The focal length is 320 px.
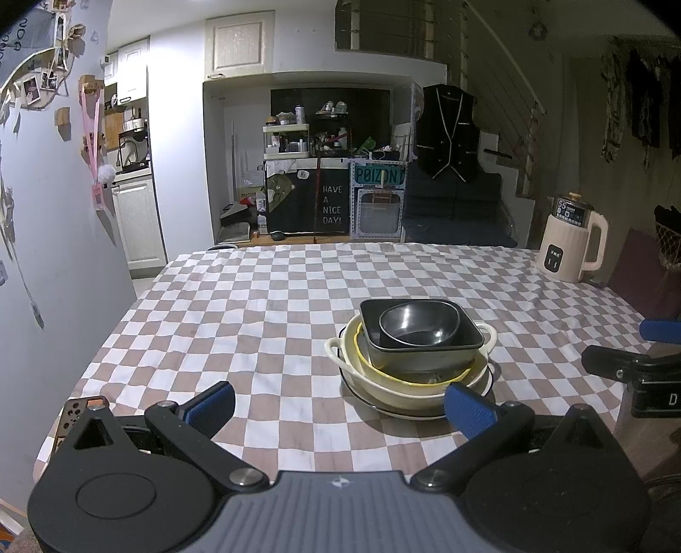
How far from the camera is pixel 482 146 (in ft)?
6.480

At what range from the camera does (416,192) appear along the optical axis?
2106mm

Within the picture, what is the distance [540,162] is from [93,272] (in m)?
3.145

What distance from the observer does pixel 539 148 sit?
206.5 cm

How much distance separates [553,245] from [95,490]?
2.998ft

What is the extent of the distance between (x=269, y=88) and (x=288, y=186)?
881 mm

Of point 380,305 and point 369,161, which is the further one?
point 369,161

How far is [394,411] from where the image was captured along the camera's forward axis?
336mm

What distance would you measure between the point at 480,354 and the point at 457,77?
2.299 m

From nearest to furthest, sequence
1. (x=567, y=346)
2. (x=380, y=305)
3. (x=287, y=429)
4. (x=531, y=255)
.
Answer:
(x=287, y=429) → (x=380, y=305) → (x=567, y=346) → (x=531, y=255)

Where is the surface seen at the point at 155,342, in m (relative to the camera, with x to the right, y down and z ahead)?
(-0.304, 0.052, 0.462)

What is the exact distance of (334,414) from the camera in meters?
0.360

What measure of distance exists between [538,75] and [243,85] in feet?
7.772

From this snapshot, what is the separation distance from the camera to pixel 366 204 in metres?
2.214

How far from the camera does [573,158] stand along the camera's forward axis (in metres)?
2.150

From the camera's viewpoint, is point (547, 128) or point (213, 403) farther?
point (547, 128)

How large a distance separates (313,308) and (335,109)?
195.7cm

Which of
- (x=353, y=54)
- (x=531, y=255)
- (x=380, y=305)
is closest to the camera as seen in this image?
(x=380, y=305)

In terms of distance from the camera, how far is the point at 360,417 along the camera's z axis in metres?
0.358

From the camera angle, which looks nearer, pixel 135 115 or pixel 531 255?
pixel 531 255

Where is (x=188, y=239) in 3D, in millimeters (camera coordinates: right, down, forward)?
(-1160, -550, 2205)

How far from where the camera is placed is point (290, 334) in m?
0.494

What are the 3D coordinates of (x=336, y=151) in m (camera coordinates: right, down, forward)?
(-0.027, -1.151, 2.098)
